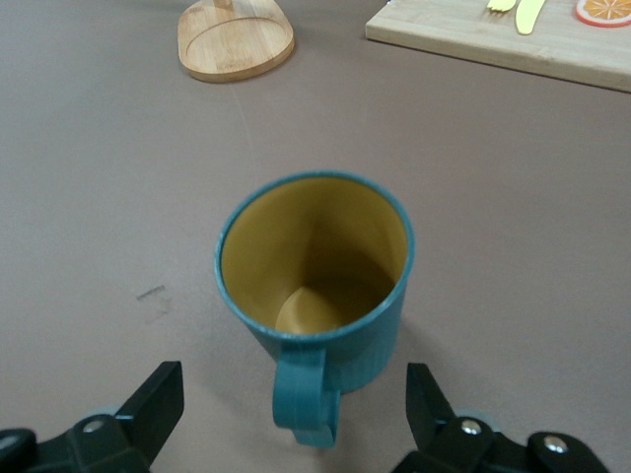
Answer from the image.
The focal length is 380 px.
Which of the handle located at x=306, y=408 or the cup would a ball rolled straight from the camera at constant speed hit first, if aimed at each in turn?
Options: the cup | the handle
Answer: the handle
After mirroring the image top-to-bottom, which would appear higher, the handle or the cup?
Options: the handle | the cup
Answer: the handle
